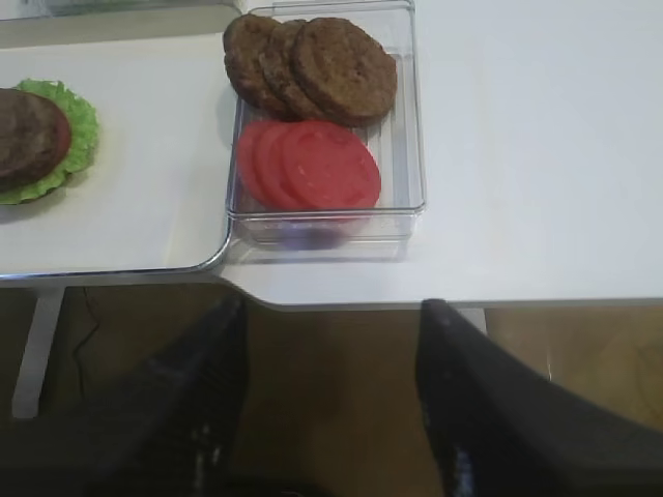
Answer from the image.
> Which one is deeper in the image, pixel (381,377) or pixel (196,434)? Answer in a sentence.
It would be pixel (381,377).
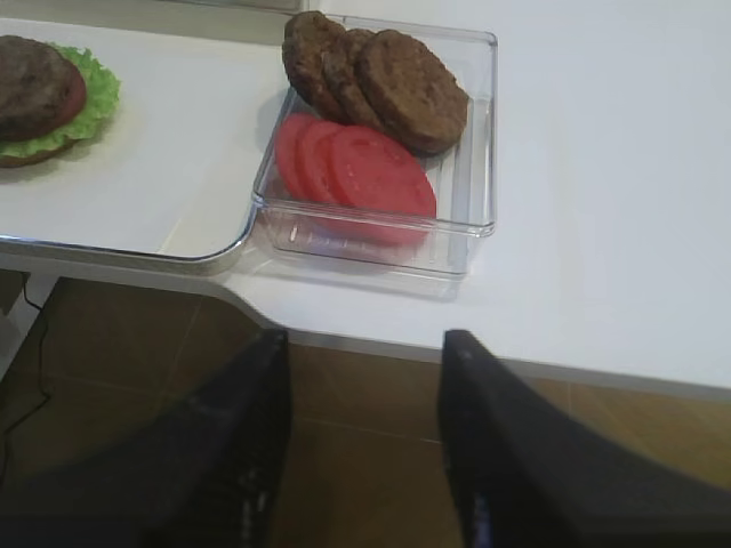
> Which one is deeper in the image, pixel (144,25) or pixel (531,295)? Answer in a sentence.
It would be pixel (144,25).
